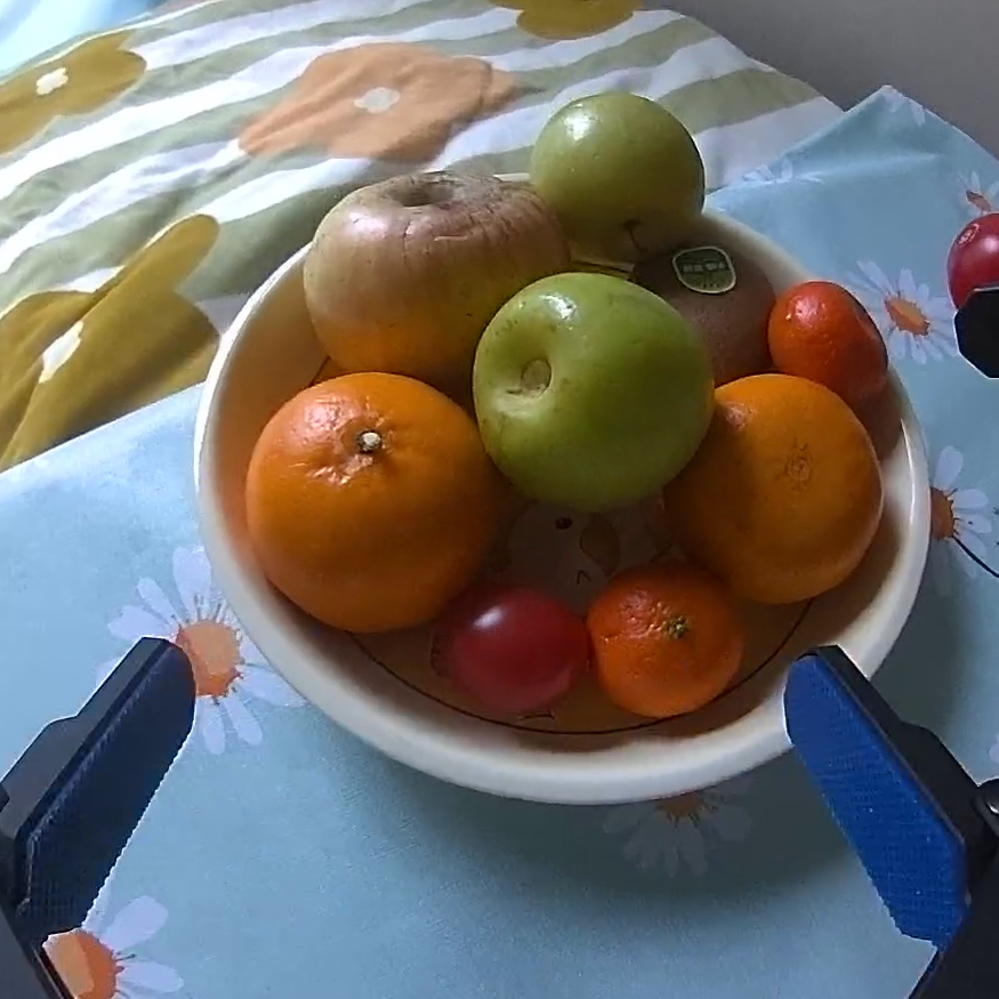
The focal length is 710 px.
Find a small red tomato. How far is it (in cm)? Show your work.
Pixel: (516, 649)
Endpoints: (461, 606), (567, 691)
Size in the image = sqrt((567 - 461)^2 + (691 - 606)^2) = 136 px
Physical size ≈ 3.0 cm
Distance from the camera = focal length * physical size / size in the image = 710 * 3.0 / 136 = 15.7 cm
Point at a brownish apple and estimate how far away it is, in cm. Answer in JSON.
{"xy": [424, 262], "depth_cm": 16.1}
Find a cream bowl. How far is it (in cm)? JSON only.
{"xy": [909, 478], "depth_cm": 16.9}
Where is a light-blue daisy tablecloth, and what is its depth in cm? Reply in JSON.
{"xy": [383, 980], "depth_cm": 12.7}
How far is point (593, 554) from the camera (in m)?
0.19
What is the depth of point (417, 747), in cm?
12.9
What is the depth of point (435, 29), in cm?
78.5
